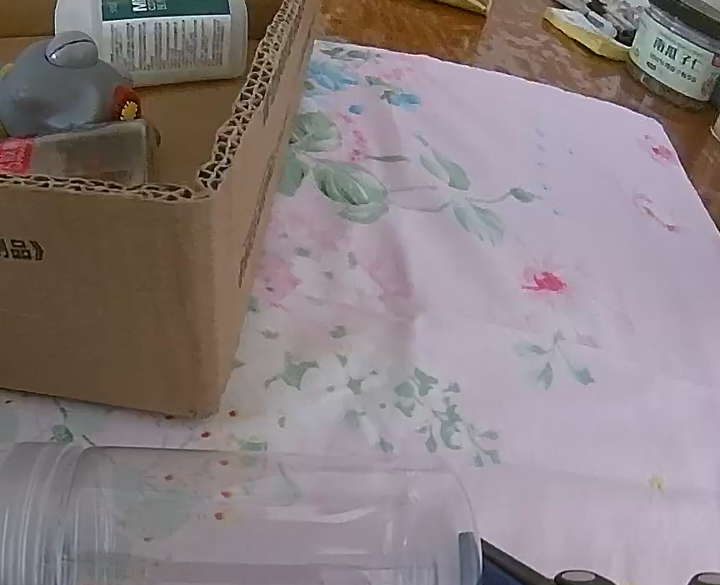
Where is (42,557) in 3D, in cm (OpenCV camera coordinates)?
(-5.3, 4.4, 8.8)

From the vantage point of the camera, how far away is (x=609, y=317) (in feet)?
0.738

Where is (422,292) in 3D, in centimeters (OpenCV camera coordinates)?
(2.1, 0.0, 21.4)

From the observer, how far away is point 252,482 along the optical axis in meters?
0.113

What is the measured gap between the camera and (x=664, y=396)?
203mm

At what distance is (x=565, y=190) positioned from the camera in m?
0.280

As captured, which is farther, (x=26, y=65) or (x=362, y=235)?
(x=362, y=235)

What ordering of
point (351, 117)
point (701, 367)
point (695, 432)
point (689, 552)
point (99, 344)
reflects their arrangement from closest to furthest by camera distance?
point (99, 344)
point (689, 552)
point (695, 432)
point (701, 367)
point (351, 117)

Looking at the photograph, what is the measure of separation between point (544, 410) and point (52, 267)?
147 millimetres

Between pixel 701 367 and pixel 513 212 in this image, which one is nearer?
pixel 701 367

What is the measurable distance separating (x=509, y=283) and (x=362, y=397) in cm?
8.0

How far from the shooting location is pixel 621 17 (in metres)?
0.495

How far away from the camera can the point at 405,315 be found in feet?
0.674

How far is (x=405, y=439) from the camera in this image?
0.565 ft

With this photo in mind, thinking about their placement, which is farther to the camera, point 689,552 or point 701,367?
point 701,367

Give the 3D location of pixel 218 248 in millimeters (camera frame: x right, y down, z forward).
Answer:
(-28, -9, 122)

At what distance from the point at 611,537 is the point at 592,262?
0.120 meters

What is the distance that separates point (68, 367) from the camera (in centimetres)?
14.2

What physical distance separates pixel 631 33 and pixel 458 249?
37.3 cm

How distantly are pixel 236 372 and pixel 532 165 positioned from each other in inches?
7.33

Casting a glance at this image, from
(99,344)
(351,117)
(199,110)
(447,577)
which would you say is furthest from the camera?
(351,117)

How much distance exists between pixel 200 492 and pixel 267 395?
0.219 ft

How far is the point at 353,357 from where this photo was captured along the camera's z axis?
19.0 centimetres
